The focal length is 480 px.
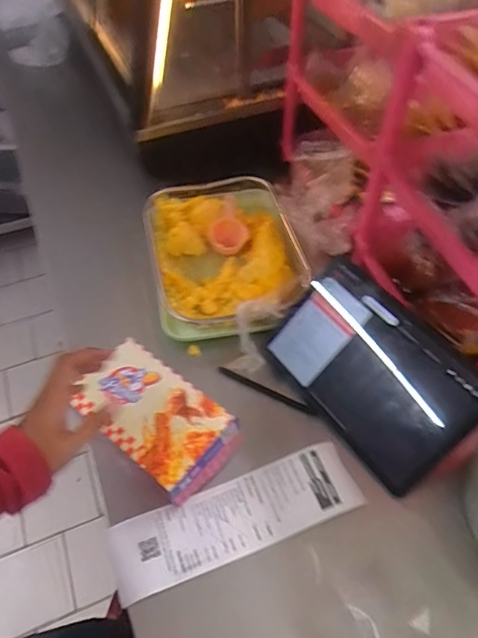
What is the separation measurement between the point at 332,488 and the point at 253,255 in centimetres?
36.2

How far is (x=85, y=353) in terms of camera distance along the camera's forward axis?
0.468m

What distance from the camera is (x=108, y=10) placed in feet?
3.896

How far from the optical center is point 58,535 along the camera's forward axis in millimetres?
1372

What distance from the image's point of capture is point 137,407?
0.542 meters

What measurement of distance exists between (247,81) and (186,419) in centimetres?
61.7

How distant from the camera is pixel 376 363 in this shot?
1.851ft

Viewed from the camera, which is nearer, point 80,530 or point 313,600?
point 313,600

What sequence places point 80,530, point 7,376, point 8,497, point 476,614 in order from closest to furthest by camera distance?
point 8,497, point 476,614, point 80,530, point 7,376

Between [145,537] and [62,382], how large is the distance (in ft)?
0.676

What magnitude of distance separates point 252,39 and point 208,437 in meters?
0.670

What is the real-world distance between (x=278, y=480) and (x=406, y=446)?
0.485 feet

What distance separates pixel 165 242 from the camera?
78.7 centimetres

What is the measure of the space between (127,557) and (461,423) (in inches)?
14.98

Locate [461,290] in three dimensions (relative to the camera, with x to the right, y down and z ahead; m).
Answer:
(0.299, -0.038, 0.641)

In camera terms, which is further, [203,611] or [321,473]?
[321,473]

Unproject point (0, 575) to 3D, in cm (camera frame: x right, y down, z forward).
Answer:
(-66.8, 71.7, 133.3)

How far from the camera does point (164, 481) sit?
49.1 cm

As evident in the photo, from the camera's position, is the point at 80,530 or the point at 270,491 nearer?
the point at 270,491

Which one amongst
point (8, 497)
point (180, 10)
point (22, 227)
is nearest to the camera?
point (8, 497)

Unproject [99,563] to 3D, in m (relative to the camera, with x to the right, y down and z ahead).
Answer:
(-0.401, 0.703, 1.370)

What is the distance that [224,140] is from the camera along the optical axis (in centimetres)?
94.4

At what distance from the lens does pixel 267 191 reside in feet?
2.751
